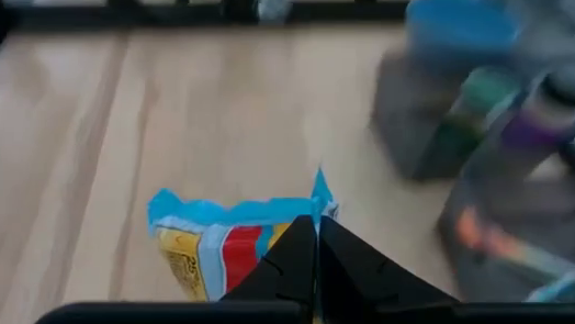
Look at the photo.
Operator: For this photo, is the spot at pixel (200, 75) or the spot at pixel (423, 191) closer to the camera? Reply in plain English.
Robot: The spot at pixel (423, 191) is closer to the camera.
Operator: Kindly provide the distance between the spot at pixel (200, 75) and the spot at pixel (254, 123). [m] Reply in plain English.
Robot: 0.114 m
Operator: What's the camera's distance to the spot at pixel (317, 121) in m? Reply in plain English.
Robot: About 0.428 m from the camera.
